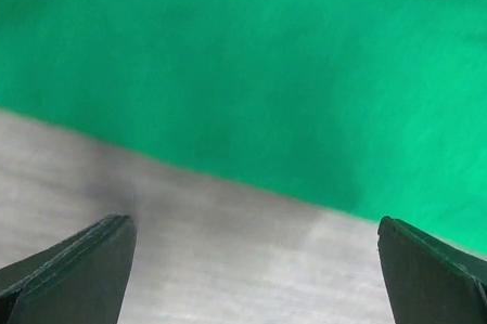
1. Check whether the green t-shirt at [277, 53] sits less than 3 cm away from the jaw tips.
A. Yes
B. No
B
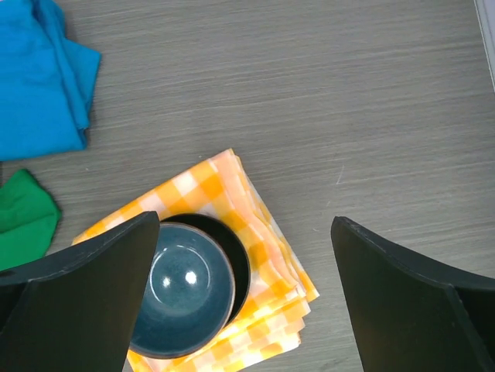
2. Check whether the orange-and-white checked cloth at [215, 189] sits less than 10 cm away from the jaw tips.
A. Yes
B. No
B
